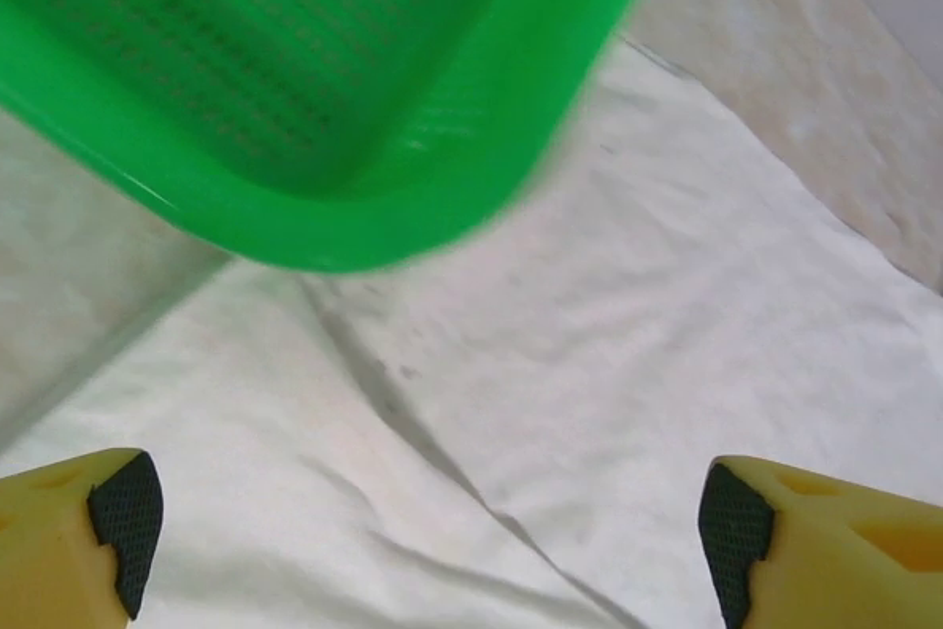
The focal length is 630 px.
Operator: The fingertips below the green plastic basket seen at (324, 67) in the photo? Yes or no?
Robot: yes
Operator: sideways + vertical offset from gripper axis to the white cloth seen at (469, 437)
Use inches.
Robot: right by 1, down by 4
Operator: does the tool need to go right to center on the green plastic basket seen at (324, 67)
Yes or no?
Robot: no
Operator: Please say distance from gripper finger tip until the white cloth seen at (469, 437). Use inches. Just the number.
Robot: 6
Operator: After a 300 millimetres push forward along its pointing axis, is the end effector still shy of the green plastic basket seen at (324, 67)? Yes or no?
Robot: no
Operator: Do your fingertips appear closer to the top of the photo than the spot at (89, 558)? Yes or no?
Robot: yes
